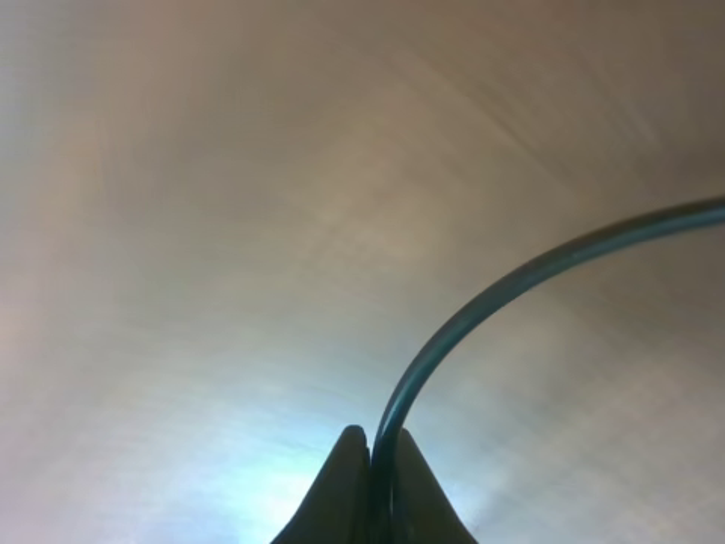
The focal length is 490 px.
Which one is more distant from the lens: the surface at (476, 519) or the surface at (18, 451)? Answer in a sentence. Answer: The surface at (18, 451) sits farther back.
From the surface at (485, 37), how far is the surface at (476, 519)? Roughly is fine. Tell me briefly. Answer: approx 14 cm
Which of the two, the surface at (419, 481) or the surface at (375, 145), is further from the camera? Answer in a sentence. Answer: The farther one is the surface at (375, 145).
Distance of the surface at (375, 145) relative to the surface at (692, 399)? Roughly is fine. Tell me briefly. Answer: Close to 11 cm.
